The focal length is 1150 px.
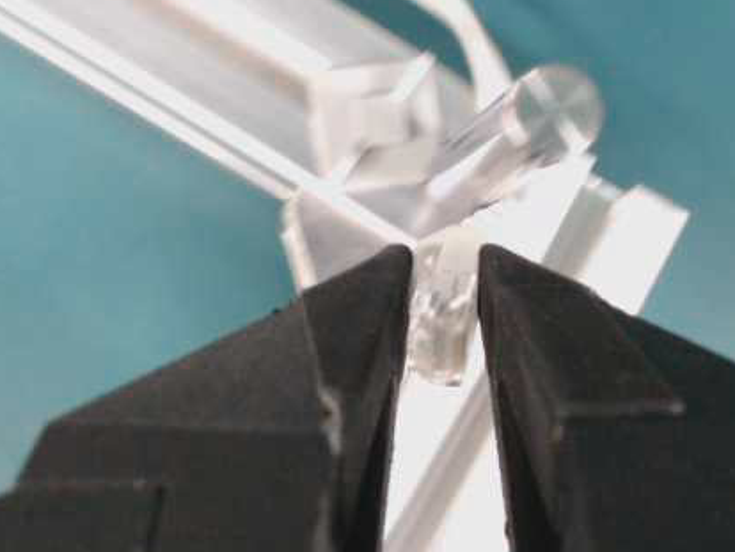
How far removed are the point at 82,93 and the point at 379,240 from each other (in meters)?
0.07

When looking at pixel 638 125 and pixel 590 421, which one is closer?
pixel 590 421

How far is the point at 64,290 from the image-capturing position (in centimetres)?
21.0

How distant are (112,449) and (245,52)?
12.0 cm

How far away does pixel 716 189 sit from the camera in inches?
8.71

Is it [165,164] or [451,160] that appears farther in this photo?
[165,164]

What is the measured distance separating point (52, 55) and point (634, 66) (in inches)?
4.28

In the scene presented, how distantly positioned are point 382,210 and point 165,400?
0.10 metres

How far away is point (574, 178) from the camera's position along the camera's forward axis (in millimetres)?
188

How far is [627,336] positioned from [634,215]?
0.290ft

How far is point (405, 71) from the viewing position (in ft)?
0.61

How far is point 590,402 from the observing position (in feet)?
0.29

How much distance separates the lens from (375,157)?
18.5 centimetres

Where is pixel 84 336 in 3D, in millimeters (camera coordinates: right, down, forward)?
(-50, 11, 209)

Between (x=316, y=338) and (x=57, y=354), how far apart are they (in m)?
0.12

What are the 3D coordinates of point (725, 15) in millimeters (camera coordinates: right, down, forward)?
(71, -52, 225)

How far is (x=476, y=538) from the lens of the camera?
18.2 cm

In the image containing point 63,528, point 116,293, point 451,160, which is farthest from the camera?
point 116,293

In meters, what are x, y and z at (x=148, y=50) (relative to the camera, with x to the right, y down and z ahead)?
(-0.035, -0.037, 0.189)

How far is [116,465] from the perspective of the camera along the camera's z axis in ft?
0.26

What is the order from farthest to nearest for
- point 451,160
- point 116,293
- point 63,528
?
point 116,293
point 451,160
point 63,528

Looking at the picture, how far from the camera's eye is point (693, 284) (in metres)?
0.22
